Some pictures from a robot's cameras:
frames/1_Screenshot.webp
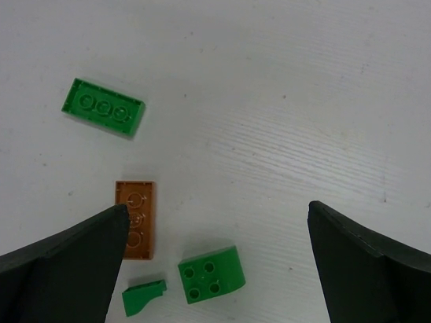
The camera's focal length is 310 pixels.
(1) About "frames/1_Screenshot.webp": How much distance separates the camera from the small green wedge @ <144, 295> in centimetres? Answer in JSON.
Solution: {"value_cm": 24}
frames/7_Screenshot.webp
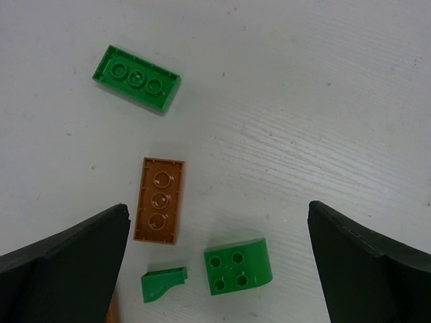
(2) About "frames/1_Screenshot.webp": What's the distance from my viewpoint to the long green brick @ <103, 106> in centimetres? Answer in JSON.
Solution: {"value_cm": 27}
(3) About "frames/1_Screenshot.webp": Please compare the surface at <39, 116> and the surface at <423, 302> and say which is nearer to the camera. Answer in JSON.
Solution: {"value": "surface at <423, 302>"}
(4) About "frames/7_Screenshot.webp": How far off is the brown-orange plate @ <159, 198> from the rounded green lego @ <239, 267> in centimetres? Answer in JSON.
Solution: {"value_cm": 8}
